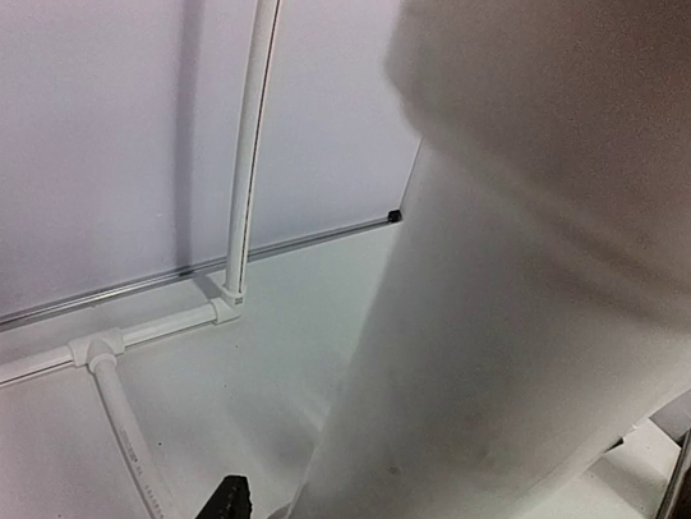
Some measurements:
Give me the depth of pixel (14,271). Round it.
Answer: 18 inches
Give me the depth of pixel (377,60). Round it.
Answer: 26 inches
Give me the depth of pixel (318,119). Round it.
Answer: 26 inches
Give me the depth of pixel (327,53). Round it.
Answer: 24 inches
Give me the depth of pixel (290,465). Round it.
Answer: 17 inches
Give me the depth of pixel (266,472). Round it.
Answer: 16 inches
